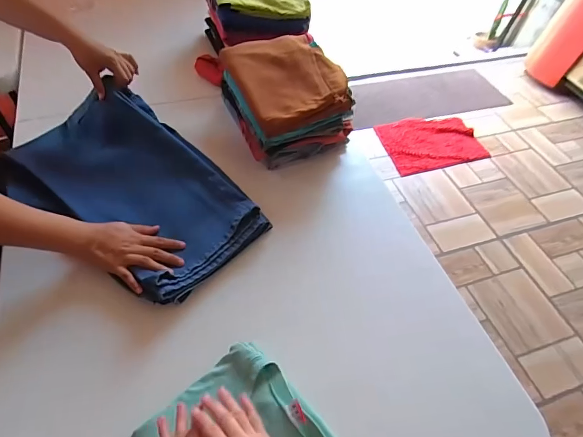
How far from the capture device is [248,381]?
19.46 inches

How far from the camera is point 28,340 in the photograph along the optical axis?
0.507 metres

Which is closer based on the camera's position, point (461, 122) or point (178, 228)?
point (178, 228)

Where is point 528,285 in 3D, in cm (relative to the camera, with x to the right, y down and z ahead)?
(94.5, 26.9, 155.9)

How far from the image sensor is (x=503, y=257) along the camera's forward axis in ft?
5.305

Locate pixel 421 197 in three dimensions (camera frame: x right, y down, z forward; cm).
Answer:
(60.9, -10.1, 180.1)

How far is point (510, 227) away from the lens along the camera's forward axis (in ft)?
5.873

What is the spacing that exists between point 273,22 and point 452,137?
1.425 m

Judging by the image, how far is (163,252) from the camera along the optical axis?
593 mm

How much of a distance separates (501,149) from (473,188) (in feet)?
1.192

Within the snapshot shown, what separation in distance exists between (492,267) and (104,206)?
151.8 cm

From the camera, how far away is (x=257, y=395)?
1.607 feet

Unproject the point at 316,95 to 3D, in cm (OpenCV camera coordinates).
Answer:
(4.7, -24.7, 73.7)

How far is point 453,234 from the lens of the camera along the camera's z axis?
5.467ft

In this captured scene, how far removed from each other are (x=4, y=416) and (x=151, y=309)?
23.5 cm

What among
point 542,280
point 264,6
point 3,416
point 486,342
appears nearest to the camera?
point 3,416

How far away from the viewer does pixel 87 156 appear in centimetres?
69.6

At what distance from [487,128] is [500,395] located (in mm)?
1864

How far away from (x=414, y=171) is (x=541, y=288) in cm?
72.2

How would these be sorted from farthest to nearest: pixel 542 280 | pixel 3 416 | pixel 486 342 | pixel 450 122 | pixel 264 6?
pixel 450 122, pixel 542 280, pixel 264 6, pixel 486 342, pixel 3 416

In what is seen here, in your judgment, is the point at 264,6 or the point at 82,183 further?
the point at 264,6

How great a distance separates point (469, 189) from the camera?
6.072 ft

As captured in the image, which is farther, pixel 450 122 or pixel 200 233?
pixel 450 122
